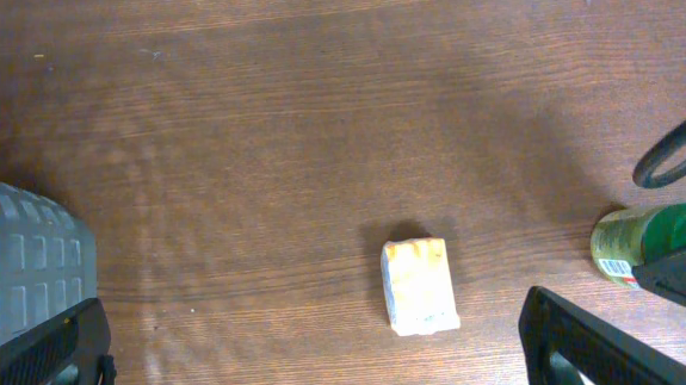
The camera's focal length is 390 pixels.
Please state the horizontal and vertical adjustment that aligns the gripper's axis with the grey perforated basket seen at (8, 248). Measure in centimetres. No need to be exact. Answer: Shift 19 cm to the left and 7 cm down.
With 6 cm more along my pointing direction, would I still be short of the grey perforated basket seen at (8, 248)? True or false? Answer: True
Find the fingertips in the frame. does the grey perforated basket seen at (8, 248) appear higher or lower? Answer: In the frame, the grey perforated basket seen at (8, 248) appears higher than the fingertips.
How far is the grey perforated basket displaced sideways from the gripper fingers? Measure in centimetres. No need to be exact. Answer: Should be 19 cm to the left.
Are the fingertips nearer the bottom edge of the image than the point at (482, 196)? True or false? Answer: True.
